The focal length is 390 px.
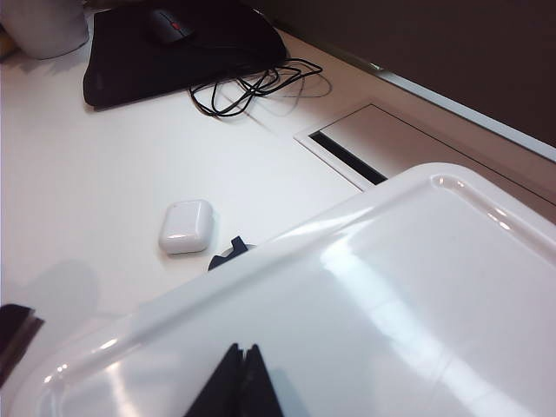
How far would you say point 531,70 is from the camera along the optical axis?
1.061ft

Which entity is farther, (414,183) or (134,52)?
(134,52)

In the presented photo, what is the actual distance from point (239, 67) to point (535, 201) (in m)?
0.398

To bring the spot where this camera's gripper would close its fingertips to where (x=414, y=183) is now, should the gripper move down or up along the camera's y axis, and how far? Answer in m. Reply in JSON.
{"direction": "up", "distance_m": 0.046}

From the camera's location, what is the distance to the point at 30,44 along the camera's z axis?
675 mm

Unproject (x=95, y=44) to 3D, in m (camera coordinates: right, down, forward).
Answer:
(-0.303, -0.263, 0.643)

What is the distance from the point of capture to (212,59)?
1.836 ft

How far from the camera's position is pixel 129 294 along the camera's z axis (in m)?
0.327

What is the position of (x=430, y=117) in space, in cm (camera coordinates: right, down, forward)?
(16.2, -9.9, 43.6)

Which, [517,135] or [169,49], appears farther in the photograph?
[169,49]

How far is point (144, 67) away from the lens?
56.5cm

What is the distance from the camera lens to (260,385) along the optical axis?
0.268 feet

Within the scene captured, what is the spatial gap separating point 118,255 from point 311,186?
0.622 ft

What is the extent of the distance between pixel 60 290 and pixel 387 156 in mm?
326

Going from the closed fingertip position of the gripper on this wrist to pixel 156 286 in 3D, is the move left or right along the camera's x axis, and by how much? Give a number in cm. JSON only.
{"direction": "left", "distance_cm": 9.6}

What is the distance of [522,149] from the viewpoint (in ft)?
1.254

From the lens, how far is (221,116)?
0.494 meters

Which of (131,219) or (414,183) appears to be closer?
(414,183)

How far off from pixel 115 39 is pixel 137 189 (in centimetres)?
36.2

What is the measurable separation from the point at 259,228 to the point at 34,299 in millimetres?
199

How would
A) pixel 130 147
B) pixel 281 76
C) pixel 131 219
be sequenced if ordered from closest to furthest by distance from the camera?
pixel 131 219
pixel 130 147
pixel 281 76

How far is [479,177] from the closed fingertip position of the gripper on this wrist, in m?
0.113

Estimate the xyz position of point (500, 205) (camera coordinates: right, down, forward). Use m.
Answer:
(0.077, -0.001, 0.141)

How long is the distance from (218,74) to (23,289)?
14.00 inches

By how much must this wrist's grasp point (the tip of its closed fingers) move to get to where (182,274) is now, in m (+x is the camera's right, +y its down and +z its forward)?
(-0.076, 0.020, 0.238)

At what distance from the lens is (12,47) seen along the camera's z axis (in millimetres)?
718

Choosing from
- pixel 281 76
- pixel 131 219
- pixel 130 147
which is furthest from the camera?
pixel 281 76
